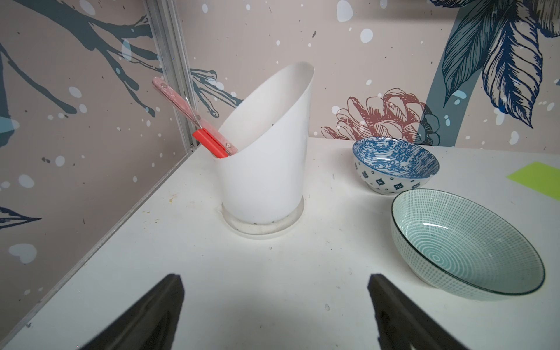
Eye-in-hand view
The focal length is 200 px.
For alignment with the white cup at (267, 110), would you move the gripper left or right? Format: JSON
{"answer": "left"}
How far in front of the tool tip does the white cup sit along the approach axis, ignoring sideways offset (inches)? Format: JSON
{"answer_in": 8.0}
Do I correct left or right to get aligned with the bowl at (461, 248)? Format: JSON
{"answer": "right"}
